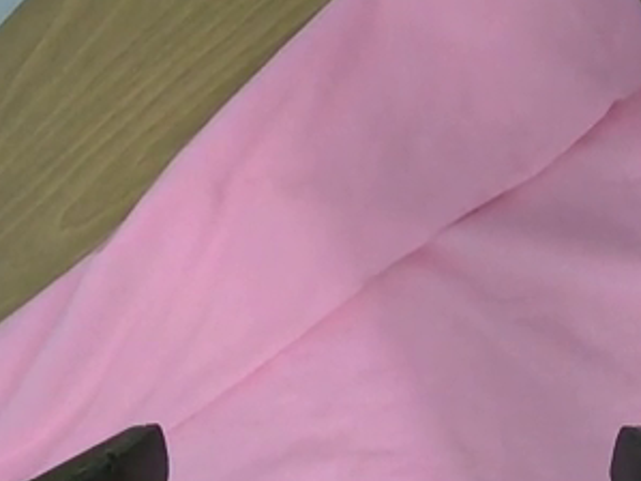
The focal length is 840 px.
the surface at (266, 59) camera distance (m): 0.350
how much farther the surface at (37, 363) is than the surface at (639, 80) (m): 0.163
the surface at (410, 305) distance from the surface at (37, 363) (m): 0.203
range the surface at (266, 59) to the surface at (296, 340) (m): 0.115
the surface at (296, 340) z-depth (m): 0.353
